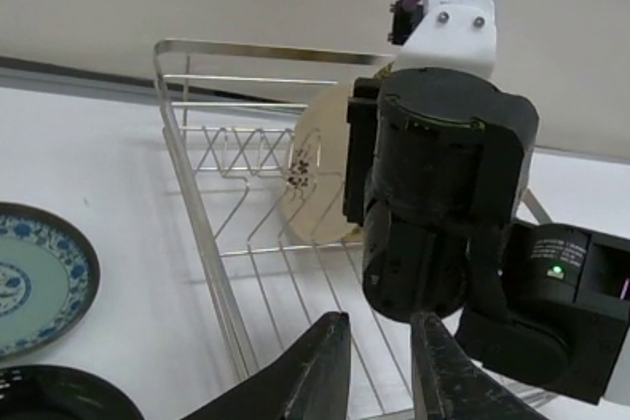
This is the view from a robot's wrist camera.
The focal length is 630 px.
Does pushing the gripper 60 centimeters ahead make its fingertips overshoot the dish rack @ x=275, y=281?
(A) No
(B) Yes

(B) Yes

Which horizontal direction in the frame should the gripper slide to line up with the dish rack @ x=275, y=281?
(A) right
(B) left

(B) left

